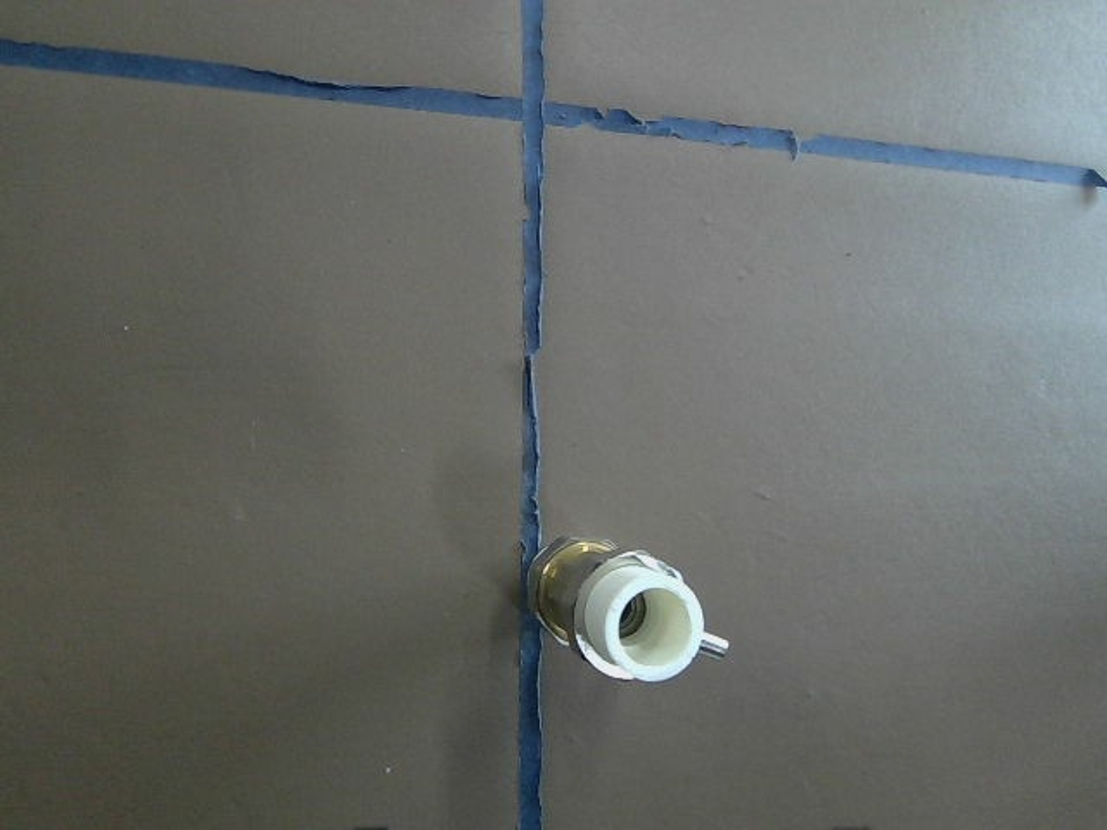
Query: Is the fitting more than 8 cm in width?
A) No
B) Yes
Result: A)
